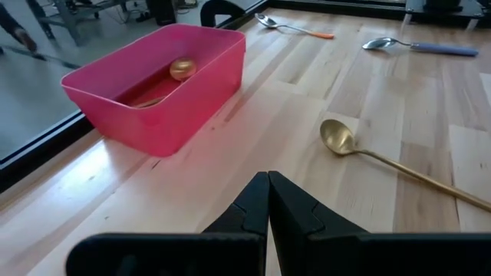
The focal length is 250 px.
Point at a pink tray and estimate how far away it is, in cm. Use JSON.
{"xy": [192, 107], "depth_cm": 25.0}
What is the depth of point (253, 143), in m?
0.260
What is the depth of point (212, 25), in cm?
54.1
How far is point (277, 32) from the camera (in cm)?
49.1
